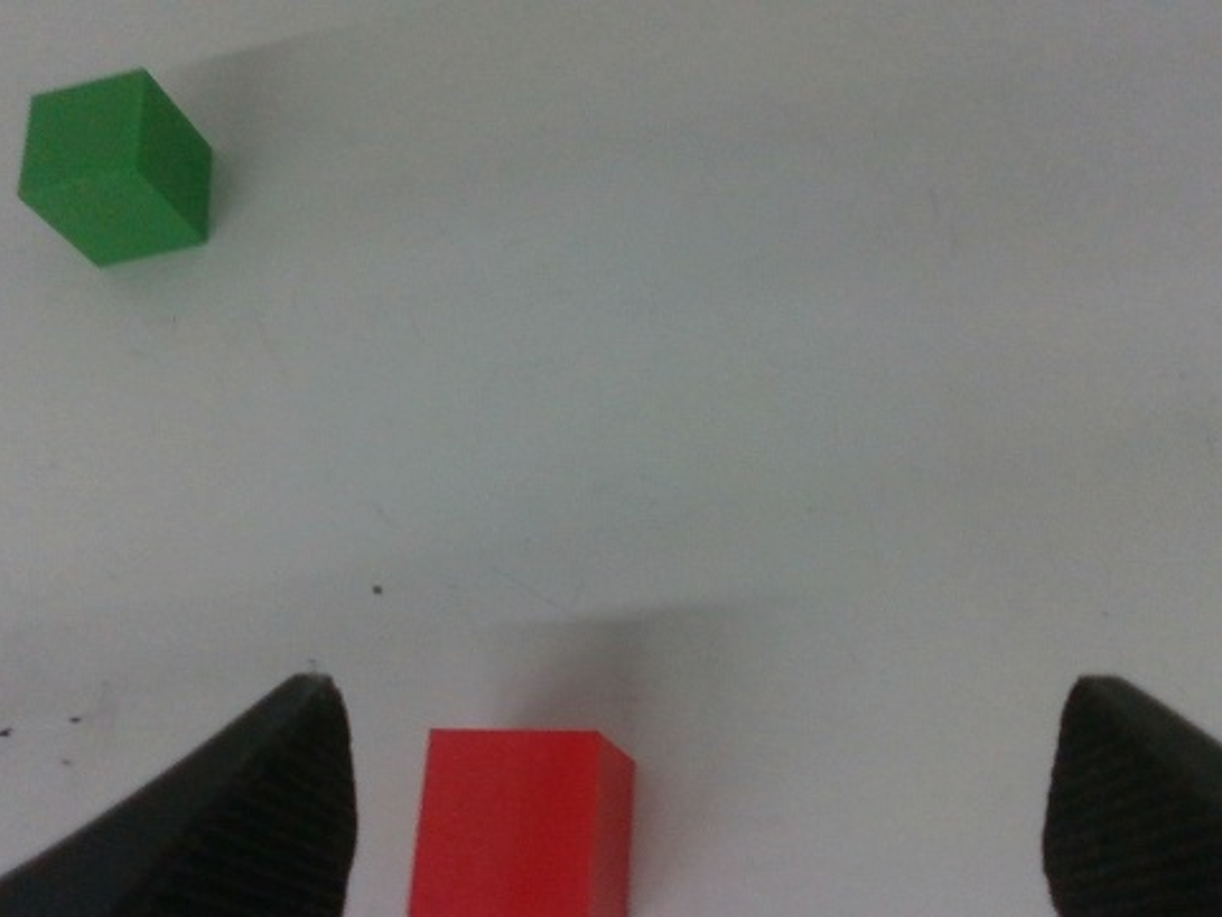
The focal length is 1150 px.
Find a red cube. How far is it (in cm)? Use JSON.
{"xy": [525, 790], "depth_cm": 30.2}
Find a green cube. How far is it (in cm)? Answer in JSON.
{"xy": [118, 154], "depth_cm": 43.6}
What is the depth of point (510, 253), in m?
0.45
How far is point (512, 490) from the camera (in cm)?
40.1
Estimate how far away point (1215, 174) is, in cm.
39.6
